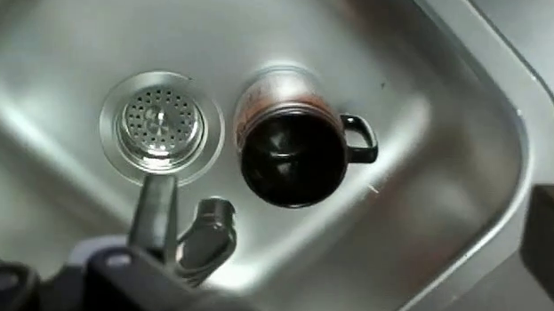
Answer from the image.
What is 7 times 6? It's 42.
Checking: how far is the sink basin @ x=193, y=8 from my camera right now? 22.4 inches
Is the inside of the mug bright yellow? No, it's black.
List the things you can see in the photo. A metal sink, a drain strainer, a dark mug, a faucet, and part of a gripper.
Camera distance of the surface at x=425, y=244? 24.1 inches
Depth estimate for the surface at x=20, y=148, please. 23.4 inches
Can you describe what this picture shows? A dark mug sits in a metal sink next to the drain, with parts of a gripper visible at the lower left.
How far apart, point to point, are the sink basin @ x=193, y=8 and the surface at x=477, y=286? 13.1 inches
